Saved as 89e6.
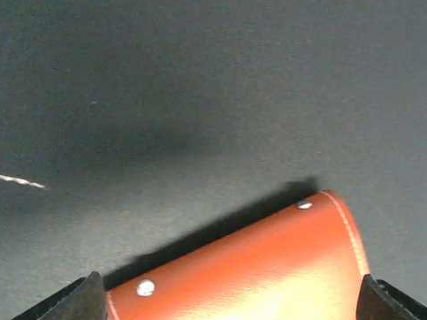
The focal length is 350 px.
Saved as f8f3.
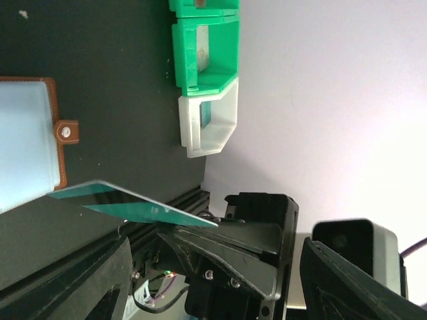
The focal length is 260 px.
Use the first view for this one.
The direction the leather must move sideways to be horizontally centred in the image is left.
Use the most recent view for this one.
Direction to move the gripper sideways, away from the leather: right.
